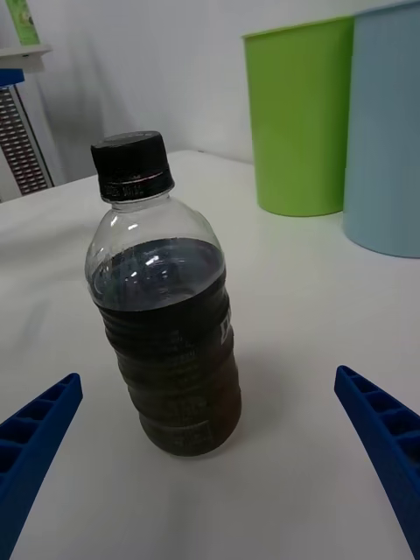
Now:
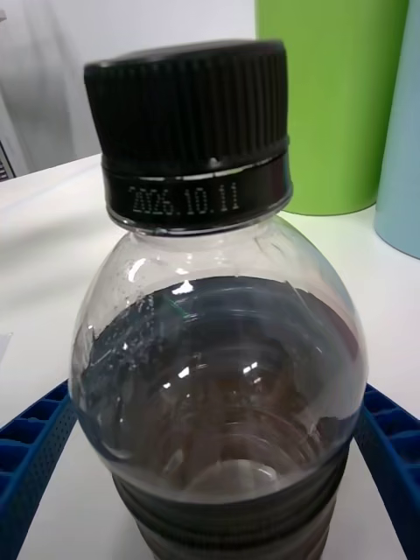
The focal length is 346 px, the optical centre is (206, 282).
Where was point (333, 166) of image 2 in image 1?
[307, 176]
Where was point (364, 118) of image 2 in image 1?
[330, 138]
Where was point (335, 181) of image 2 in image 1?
[310, 188]
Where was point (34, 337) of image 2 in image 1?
[67, 300]
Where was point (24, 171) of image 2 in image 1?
[61, 181]
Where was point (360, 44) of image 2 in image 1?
[320, 82]
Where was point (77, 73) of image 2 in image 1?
[111, 94]
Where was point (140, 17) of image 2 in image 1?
[164, 50]
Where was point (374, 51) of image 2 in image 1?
[332, 87]
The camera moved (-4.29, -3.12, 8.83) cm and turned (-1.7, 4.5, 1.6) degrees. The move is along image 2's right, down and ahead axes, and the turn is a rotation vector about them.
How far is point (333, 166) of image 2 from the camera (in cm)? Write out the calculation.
Same point in image 1: (307, 176)
Lens distortion: small
Without the rotation = (307, 176) rotated by (1.7, -4.5, -1.6) degrees = (276, 164)
Disparity in x = 276 − 333 = -57 px
Pixels from centre = 276 − 206 = 70 px
Depth = (focal length × move right − pixels from centre × move ahead) / disparity = (346 × (-4.29) − 70 × 8.83) / (-57) = (-1484.34 − 618.1) / (-57) = -2102.44 / (-57) = 36.9 cm
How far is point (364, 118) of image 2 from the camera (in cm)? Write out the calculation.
Same point in image 1: (330, 138)
Lens distortion: small
Without the rotation = (330, 138) rotated by (1.7, -4.5, -1.6) degrees = (297, 126)
Disparity in x = 297 − 364 = -67 px
Pixels from centre = 297 − 206 = 91 px
Depth = (focal length × move right − pixels from centre × move ahead) / disparity = (346 × (-4.29) − 91 × 8.83) / (-67) = (-1484.34 − 803.53) / (-67) = -2287.87 / (-67) = 34.1 cm
